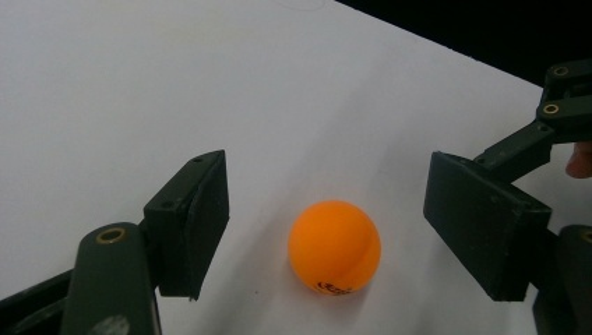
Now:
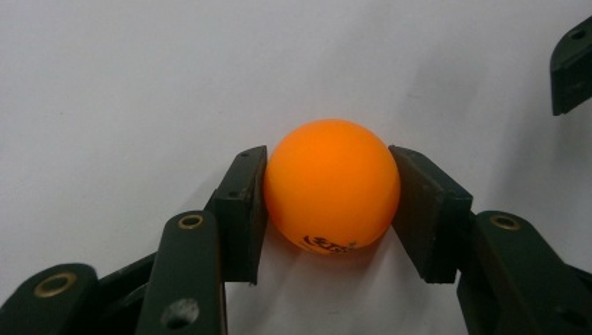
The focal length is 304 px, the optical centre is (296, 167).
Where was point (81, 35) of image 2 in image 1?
[124, 102]
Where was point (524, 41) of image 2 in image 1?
[462, 135]
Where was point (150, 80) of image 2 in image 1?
[183, 146]
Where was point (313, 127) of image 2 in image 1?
[320, 207]
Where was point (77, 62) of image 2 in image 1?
[122, 125]
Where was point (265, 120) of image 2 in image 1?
[274, 186]
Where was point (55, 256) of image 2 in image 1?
hidden
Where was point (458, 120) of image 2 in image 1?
[414, 195]
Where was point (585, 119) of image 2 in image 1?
hidden
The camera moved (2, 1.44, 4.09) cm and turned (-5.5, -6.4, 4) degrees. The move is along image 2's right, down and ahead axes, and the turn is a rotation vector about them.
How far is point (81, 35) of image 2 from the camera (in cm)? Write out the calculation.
Same point in image 1: (124, 102)
Lens distortion: small
Without the rotation = (124, 102) rotated by (5.5, 6.4, -4) degrees = (158, 86)
Parallax in x = 158 - 81 = 77 px
Pixels from centre = 158 - 296 = -138 px
Depth = (focal length × move right - pixels from centre × move ahead) / parallax = (304 × 2 - (-138) × 4.09) / 77 = (608 - (-564.42)) / 77 = 1172.42 / 77 = 15.2 cm
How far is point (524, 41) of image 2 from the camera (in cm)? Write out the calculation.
Same point in image 1: (462, 135)
Lens distortion: small
Without the rotation = (462, 135) rotated by (5.5, 6.4, -4) degrees = (509, 88)
Parallax in y = 88 - 41 = 47 px
Pixels from centre = 88 - 167 = -79 px
Depth = (focal length × move down - pixels from centre × move ahead) / parallax = (304 × 1.44 - (-79) × 4.09) / 47 = (437.76 - (-323.11)) / 47 = 760.87 / 47 = 16.2 cm
